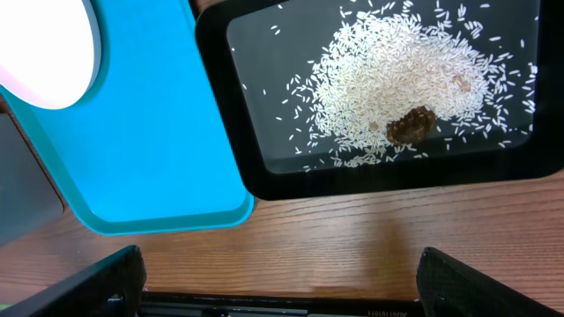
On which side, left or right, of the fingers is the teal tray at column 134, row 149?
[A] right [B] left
[B] left

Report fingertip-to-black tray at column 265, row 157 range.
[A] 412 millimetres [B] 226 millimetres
[B] 226 millimetres

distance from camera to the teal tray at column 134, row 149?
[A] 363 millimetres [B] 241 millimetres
[A] 363 millimetres

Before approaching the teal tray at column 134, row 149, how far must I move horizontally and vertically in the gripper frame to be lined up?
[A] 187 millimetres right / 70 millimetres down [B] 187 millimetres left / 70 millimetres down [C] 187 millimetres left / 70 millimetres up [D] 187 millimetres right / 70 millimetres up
[B] 187 millimetres left / 70 millimetres down

